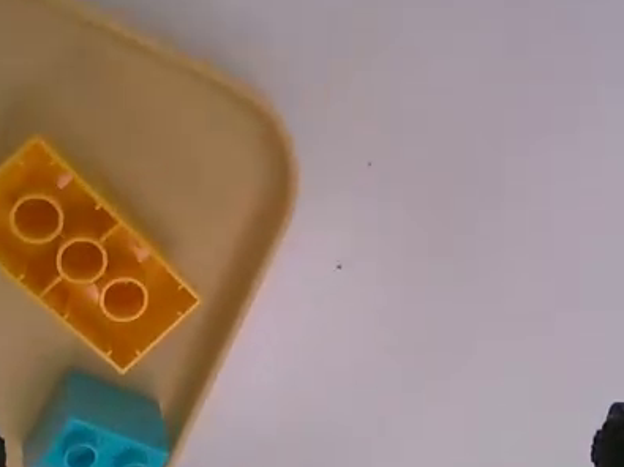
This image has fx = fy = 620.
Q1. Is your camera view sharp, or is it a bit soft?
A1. The view is a bit soft, but the main shapes are still clear.

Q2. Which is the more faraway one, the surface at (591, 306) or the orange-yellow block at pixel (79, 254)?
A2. The surface at (591, 306)

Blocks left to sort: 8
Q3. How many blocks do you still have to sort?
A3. I still have 8 blocks to sort.

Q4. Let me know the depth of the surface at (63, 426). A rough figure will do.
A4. About 17 cm

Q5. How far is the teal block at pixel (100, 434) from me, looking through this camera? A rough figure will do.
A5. About 17 cm

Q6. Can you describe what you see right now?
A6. I see part of a tan tray holding an upturned yellow-orange toy block and a teal toy block, resting on a pale, mostly empty surface.

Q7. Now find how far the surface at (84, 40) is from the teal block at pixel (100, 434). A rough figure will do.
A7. About 11 cm

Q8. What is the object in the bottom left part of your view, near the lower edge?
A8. A teal toy block

